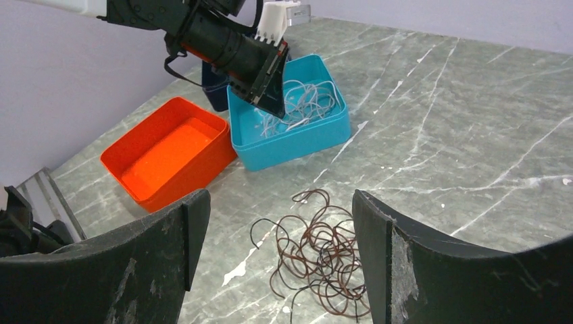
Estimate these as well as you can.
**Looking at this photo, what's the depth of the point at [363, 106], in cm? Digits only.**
50.8

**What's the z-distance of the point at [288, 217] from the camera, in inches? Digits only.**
16.0

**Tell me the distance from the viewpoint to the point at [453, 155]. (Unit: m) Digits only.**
0.402

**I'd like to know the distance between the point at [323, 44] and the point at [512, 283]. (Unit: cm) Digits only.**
68.4

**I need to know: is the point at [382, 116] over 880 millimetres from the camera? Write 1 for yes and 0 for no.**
0

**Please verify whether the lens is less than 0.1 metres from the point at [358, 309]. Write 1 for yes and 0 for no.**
0

